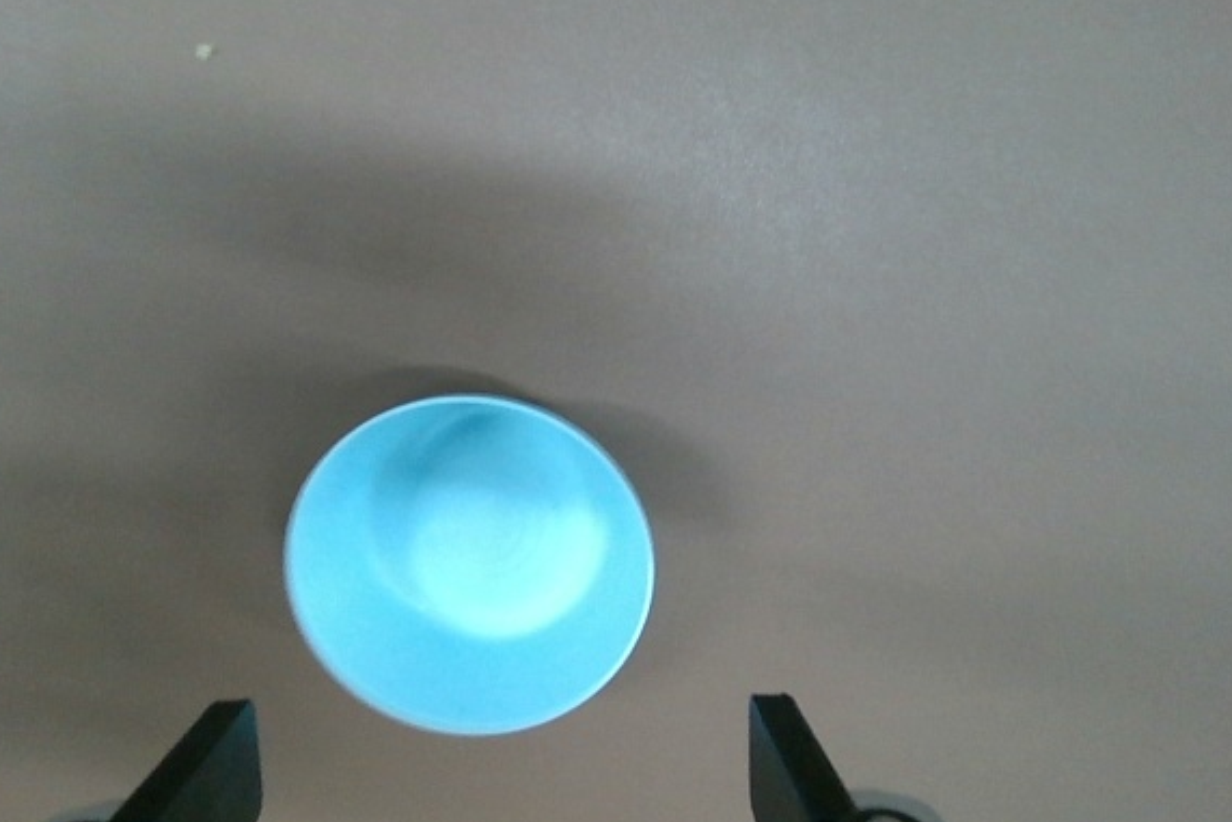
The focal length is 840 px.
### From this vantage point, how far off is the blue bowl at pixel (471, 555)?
about 31.6 cm

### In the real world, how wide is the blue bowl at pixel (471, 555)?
about 12.6 cm

